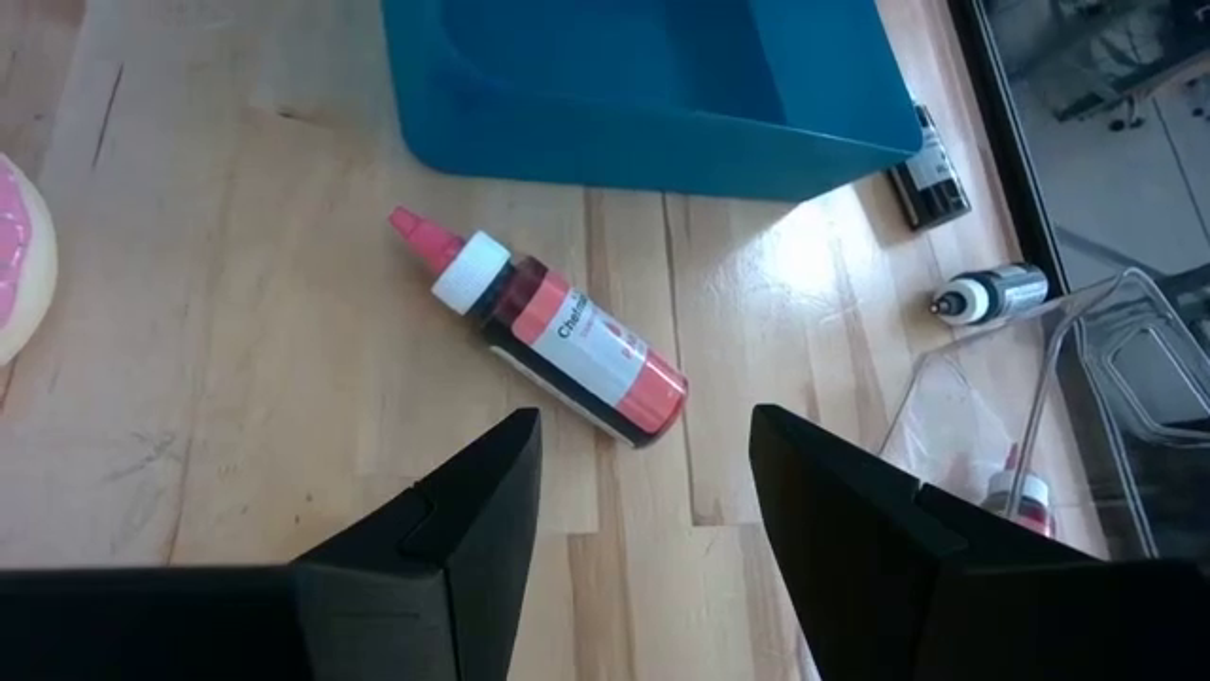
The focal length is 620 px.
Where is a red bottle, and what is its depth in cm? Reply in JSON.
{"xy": [556, 337], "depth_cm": 20.4}
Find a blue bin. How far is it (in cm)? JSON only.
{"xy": [725, 97], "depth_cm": 34.5}
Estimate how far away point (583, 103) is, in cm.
19.8
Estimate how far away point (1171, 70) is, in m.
2.714
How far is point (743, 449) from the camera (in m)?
0.274
